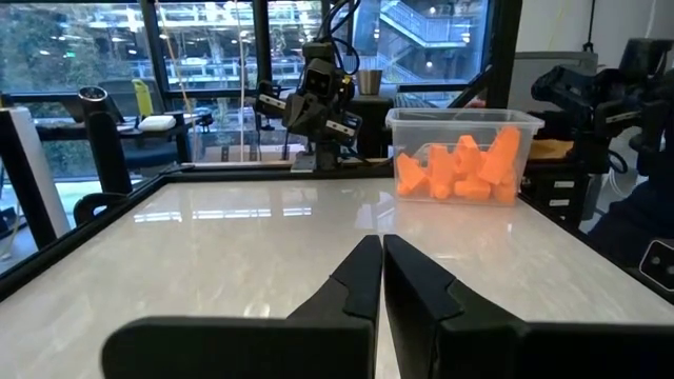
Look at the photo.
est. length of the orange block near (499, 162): 9.8 cm
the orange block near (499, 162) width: 4.5 cm
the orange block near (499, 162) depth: 57.0 cm
